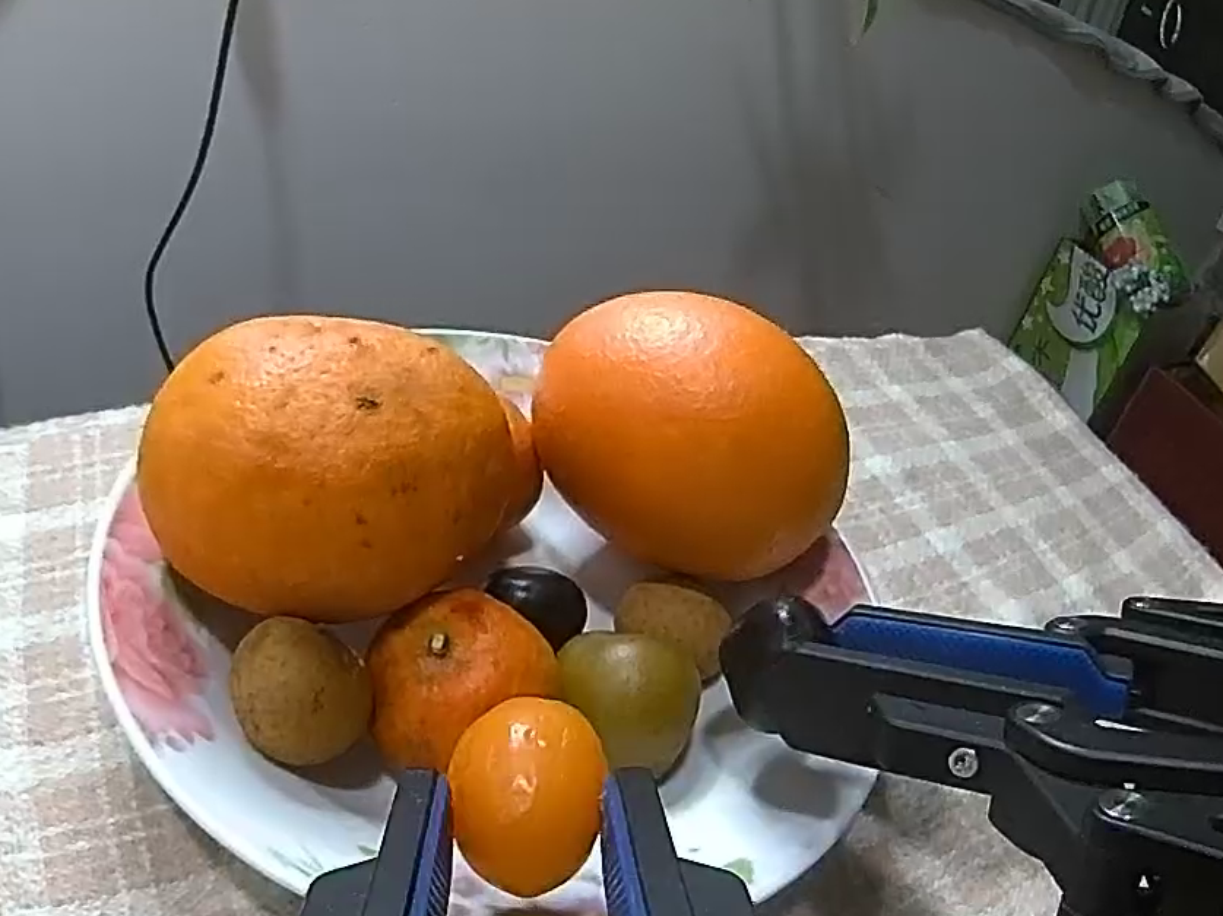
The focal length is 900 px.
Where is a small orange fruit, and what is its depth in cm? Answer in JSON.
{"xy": [531, 770], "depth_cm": 11.8}
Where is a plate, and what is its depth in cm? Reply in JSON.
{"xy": [759, 810], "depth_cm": 16.6}
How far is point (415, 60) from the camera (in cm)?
37.8
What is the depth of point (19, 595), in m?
0.196
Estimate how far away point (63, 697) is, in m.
0.179
